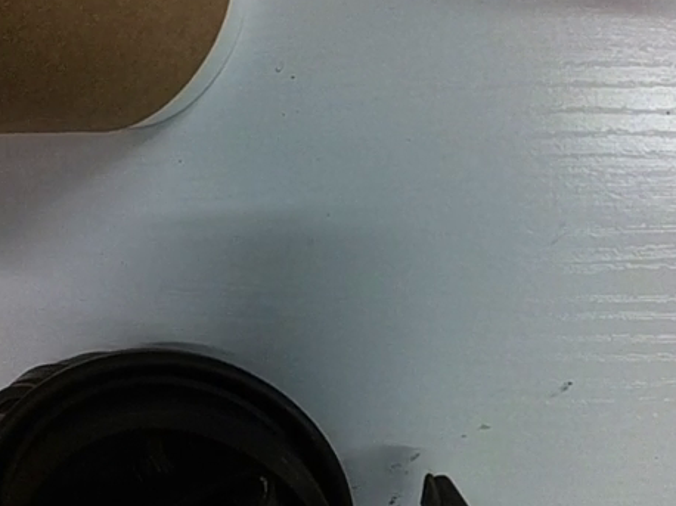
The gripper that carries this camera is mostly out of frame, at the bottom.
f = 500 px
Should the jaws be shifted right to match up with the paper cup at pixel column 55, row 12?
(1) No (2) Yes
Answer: 1
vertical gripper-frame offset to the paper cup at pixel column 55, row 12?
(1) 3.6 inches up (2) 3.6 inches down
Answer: 1
